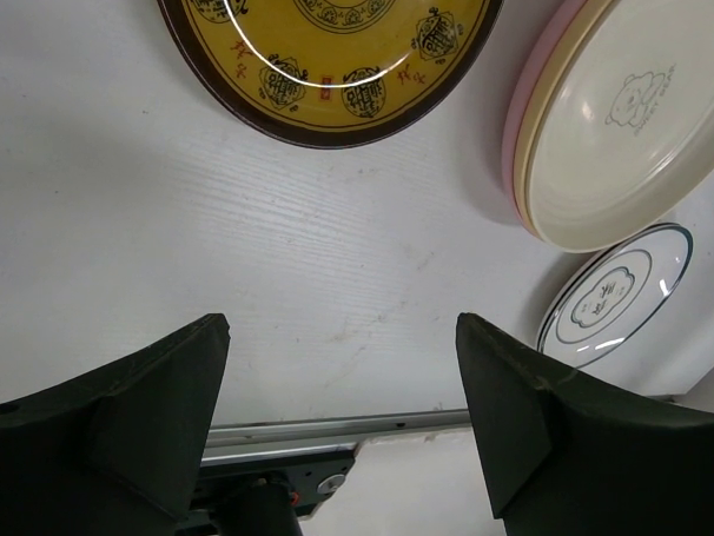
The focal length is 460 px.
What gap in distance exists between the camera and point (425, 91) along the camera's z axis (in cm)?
22.3

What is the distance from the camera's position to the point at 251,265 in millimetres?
259

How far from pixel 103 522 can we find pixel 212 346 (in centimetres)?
6.0

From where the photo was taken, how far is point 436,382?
42.9 cm

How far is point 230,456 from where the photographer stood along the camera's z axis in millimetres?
359

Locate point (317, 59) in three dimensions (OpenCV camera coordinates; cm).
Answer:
(-1.7, -9.1, 20.1)

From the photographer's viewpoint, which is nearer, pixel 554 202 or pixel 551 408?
pixel 551 408

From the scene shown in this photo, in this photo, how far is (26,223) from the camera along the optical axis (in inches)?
7.68

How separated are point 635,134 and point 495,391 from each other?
28.3cm

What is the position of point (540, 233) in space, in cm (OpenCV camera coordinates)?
(11.3, -2.1, 28.4)

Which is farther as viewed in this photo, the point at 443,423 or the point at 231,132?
the point at 443,423

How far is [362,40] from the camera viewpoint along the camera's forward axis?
8.06 inches

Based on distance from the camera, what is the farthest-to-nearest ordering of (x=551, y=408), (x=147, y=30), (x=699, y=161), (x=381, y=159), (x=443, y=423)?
(x=443, y=423) > (x=699, y=161) > (x=381, y=159) > (x=147, y=30) > (x=551, y=408)

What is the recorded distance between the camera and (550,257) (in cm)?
38.3

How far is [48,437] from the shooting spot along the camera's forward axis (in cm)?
6.4

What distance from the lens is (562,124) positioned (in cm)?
27.2

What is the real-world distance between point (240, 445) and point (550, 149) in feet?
1.008

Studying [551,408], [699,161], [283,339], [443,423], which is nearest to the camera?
[551,408]

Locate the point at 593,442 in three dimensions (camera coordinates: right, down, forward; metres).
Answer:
(0.033, 0.024, 0.063)

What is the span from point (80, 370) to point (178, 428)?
7.10 inches

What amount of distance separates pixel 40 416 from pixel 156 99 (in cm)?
15.4

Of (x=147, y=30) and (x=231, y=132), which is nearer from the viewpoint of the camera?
(x=147, y=30)

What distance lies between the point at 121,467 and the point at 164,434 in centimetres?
1.8
